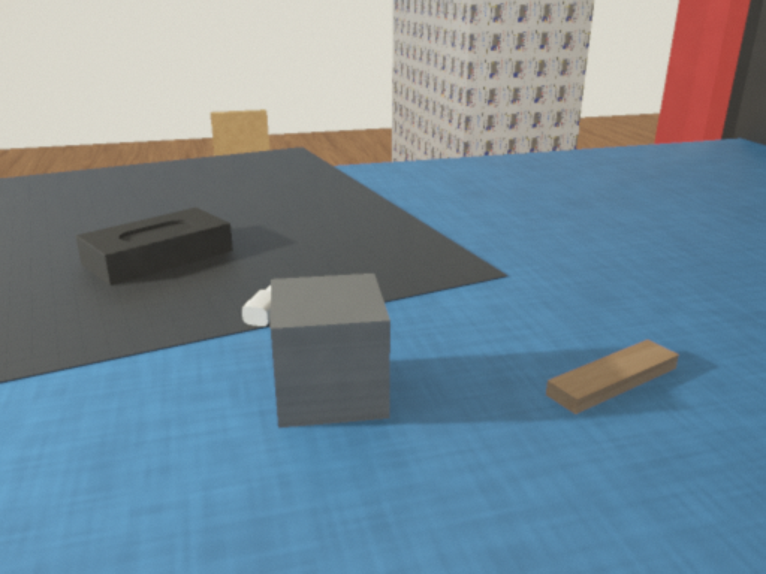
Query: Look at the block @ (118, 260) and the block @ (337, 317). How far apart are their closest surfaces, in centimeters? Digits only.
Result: 15.2
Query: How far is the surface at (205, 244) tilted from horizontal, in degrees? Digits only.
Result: 90
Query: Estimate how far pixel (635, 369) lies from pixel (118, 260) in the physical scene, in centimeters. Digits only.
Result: 31.0
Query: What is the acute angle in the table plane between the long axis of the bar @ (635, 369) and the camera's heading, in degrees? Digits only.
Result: 57
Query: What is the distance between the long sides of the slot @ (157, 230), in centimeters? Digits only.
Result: 2.4
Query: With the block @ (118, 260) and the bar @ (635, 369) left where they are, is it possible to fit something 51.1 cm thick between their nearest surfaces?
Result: No
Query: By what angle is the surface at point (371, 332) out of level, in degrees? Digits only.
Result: 90
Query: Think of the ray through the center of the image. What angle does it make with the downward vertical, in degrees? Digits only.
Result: 65
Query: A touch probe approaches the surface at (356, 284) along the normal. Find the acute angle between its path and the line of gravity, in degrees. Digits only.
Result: 0
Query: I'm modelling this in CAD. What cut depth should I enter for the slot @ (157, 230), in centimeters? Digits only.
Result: 0.3
